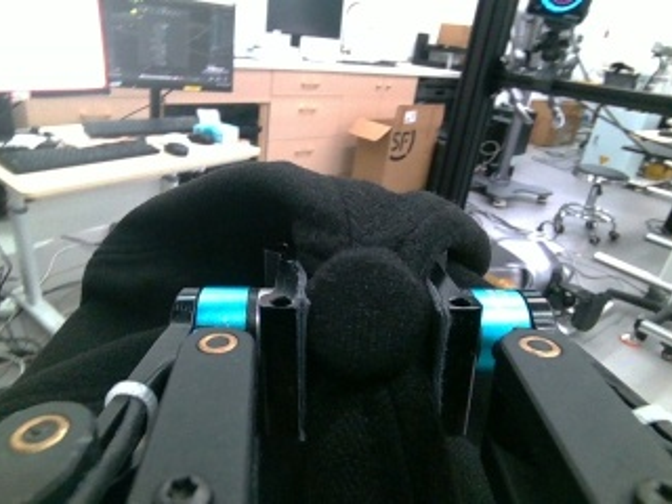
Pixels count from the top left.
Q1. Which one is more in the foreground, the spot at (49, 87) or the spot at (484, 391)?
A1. the spot at (484, 391)

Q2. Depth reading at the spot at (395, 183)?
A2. 10.5 feet

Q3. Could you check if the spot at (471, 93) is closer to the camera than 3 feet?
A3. no

